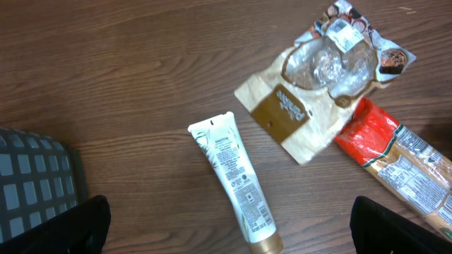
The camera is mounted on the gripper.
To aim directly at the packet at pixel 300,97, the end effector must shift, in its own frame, down.
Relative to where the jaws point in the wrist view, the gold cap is 20.5 cm down.
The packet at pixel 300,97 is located 28.8 cm from the end effector's fingertips.
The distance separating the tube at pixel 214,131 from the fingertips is 25.5 cm.
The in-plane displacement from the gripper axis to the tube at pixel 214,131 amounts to 2.0 cm to the left and 8.6 cm down.
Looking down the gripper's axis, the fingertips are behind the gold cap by 14.2 cm.
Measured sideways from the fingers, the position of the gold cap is 6.2 cm to the right.
